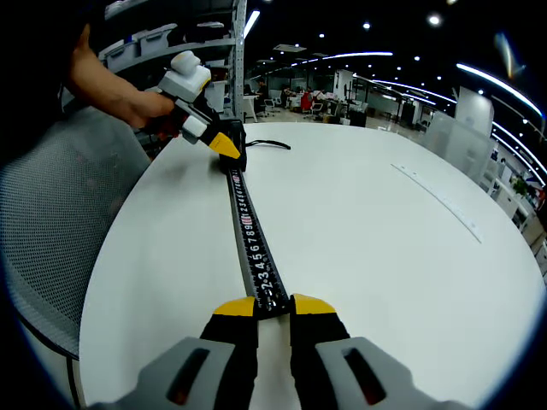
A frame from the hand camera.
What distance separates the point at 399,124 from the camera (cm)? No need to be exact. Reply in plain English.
It's about 447 cm away.
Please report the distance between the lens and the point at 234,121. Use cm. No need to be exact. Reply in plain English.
It's roughly 27 cm from the lens.
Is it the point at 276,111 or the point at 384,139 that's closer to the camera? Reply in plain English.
I'd say the point at 384,139.
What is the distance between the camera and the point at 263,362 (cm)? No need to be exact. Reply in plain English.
It's 9 cm away.
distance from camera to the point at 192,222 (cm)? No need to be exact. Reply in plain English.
Looks like 20 cm.
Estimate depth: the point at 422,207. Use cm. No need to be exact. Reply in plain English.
The depth is 25 cm.
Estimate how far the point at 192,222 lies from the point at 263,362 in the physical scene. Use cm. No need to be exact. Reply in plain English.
Looks like 17 cm.
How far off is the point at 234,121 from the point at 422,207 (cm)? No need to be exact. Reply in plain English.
About 36 cm.
